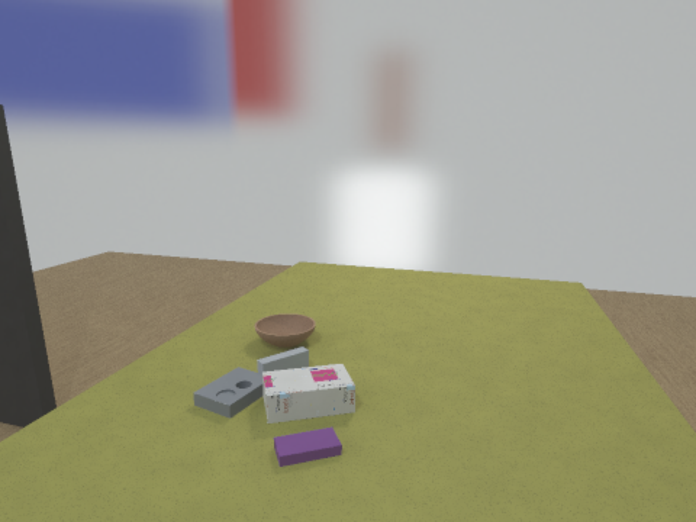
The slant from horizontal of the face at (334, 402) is 90 degrees.
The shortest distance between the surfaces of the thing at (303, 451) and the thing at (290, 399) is 5.8 cm.
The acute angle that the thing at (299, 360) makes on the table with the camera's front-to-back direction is 51 degrees.
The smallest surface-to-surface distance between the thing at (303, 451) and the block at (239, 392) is 11.4 cm.
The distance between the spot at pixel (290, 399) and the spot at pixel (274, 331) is 36.7 cm.
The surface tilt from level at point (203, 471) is 0 degrees.
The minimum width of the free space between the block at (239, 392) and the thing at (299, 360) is 0.9 cm.
